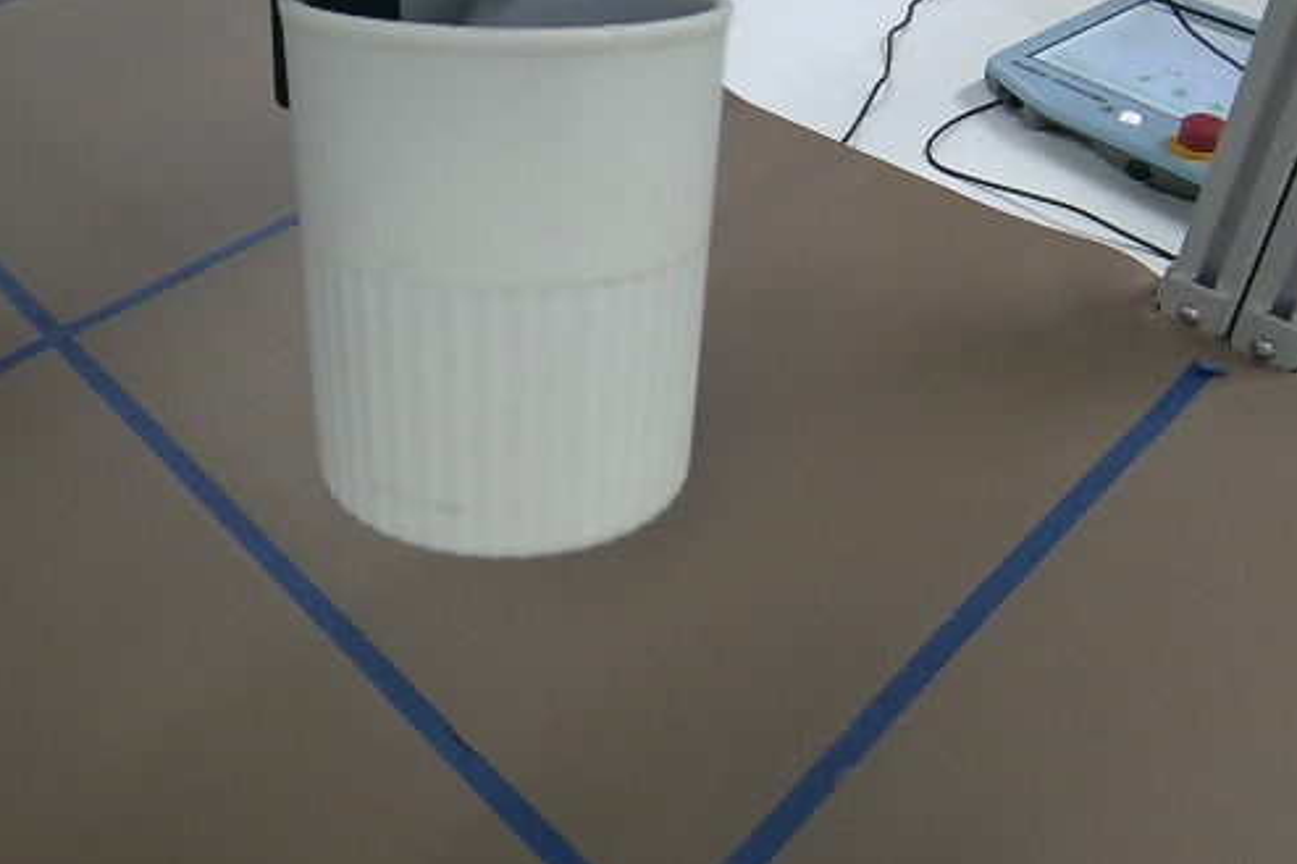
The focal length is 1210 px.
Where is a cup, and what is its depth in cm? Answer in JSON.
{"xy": [508, 140], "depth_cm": 22.6}
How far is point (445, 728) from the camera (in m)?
0.416
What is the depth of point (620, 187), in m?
0.236
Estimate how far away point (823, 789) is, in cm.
39.3
